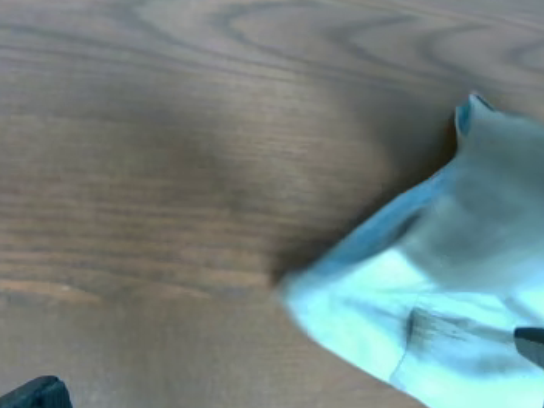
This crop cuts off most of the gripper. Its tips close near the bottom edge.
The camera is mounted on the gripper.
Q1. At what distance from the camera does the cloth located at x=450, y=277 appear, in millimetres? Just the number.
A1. 368

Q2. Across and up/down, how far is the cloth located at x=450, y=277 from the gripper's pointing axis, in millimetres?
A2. 102 to the right / 124 down

